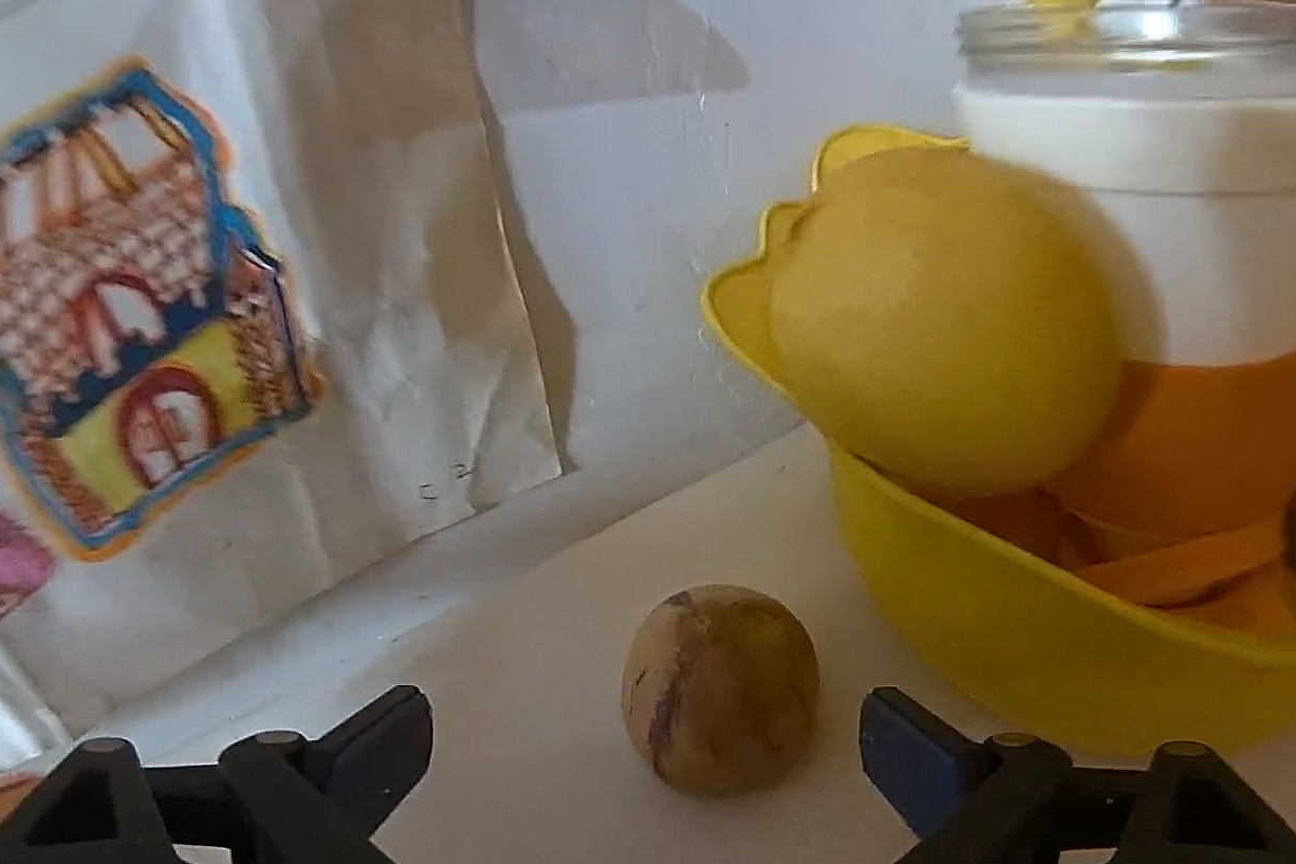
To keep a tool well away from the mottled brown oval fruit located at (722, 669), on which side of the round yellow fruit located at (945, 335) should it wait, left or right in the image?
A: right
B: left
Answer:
A: right
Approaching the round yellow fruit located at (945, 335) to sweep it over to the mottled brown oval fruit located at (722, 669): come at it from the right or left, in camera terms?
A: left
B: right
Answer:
B: right
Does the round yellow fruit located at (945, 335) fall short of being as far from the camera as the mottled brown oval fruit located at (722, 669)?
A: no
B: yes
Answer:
B: yes
